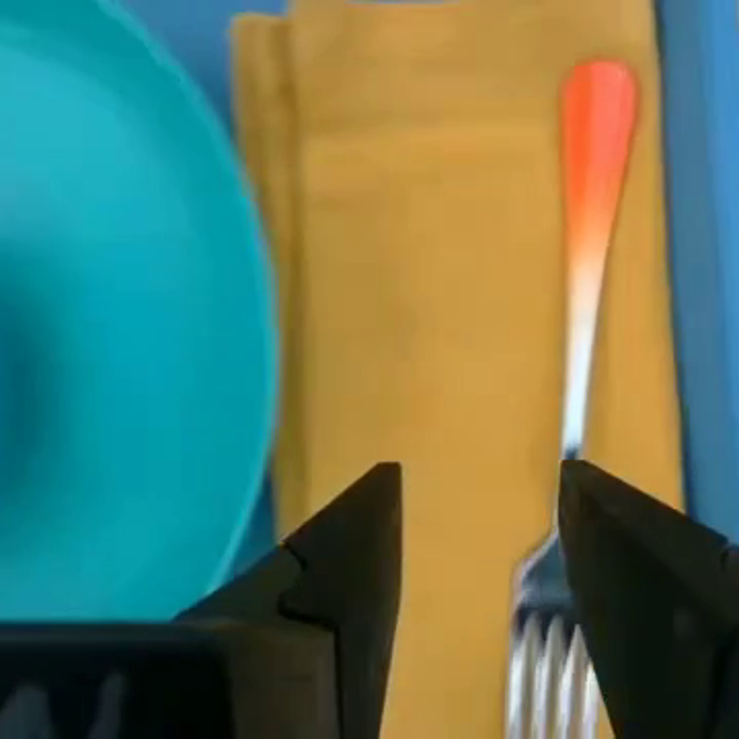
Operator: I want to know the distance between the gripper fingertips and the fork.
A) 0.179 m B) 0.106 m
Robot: B)
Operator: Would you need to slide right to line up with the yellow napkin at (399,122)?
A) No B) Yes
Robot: A)
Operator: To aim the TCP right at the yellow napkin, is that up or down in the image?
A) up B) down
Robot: A)
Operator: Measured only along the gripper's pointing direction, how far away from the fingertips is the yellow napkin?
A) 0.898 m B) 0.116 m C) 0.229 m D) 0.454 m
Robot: B)
